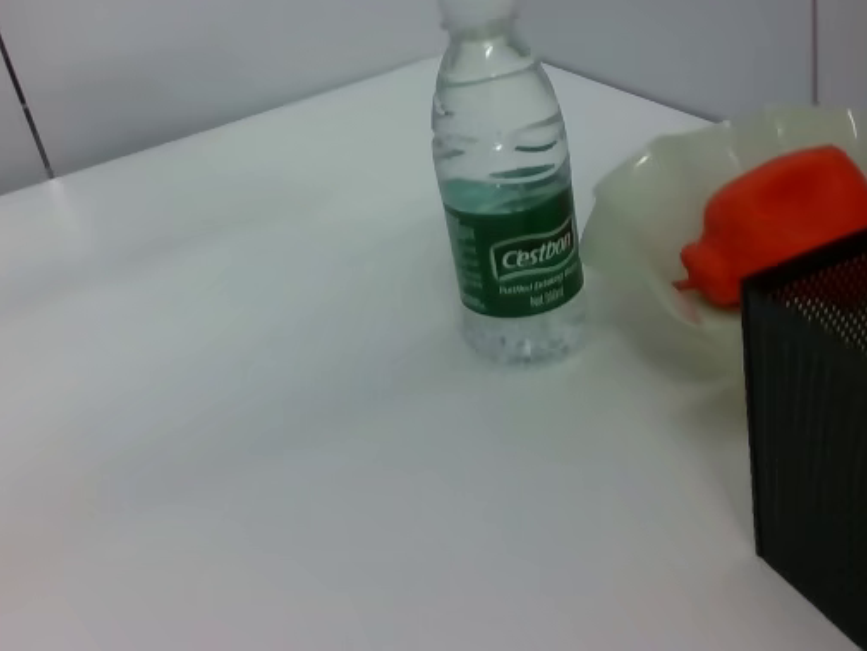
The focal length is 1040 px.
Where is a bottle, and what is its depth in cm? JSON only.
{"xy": [498, 126], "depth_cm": 44.5}
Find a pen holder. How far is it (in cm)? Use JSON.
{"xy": [826, 466], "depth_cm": 31.1}
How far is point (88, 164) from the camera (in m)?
0.867
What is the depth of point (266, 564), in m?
0.395
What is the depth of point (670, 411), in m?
0.435
